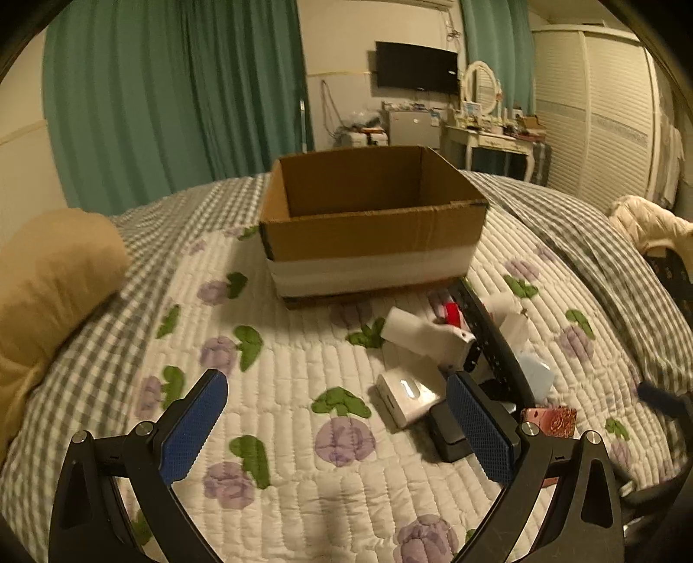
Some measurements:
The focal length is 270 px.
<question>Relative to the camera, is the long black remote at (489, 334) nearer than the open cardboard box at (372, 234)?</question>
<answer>Yes</answer>
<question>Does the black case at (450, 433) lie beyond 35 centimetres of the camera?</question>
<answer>No</answer>
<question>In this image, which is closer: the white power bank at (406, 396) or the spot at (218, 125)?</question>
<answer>white power bank at (406, 396)</answer>
